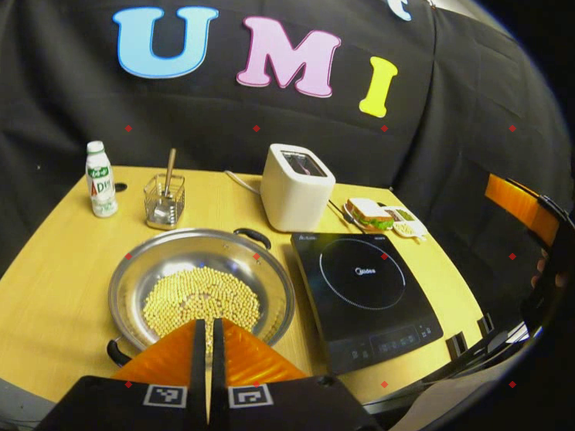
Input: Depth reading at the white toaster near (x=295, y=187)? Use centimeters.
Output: Around 53 centimeters
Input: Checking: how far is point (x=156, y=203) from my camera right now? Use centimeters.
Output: Around 48 centimeters
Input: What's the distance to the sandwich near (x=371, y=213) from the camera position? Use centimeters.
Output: Around 66 centimeters
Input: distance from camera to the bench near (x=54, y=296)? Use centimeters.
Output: Around 27 centimeters
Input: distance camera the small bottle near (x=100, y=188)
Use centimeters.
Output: Around 43 centimeters
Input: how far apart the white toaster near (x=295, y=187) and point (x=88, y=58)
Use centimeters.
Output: Around 77 centimeters
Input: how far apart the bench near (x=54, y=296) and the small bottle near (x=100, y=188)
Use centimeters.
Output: Around 29 centimeters
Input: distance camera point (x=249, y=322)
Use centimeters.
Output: Around 36 centimeters
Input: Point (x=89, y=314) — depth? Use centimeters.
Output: Around 28 centimeters
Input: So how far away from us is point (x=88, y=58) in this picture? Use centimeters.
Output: Around 43 centimeters
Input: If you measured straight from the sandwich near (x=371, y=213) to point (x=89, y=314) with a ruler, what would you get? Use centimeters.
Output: Around 69 centimeters
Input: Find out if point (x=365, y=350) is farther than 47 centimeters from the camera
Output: Nope
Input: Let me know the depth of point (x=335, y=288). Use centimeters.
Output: Around 42 centimeters
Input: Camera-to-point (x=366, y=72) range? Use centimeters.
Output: Around 79 centimeters
